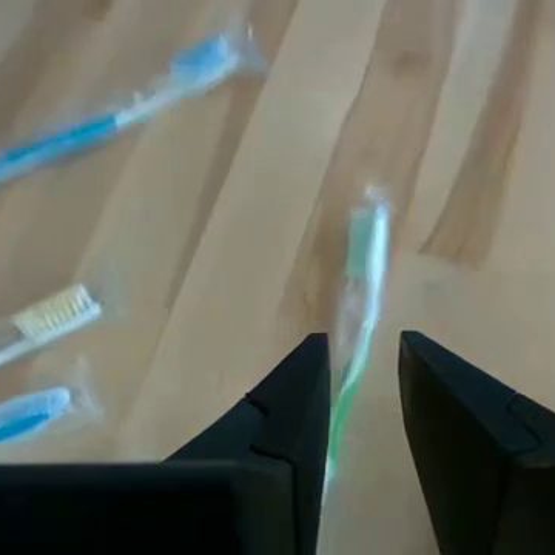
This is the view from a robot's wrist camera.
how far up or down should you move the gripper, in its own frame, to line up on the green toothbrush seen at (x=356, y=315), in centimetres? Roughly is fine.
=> 4 centimetres down
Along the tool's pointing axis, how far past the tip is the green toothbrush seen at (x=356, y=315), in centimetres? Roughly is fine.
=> 10 centimetres
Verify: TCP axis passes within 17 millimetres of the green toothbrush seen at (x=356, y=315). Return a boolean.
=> false
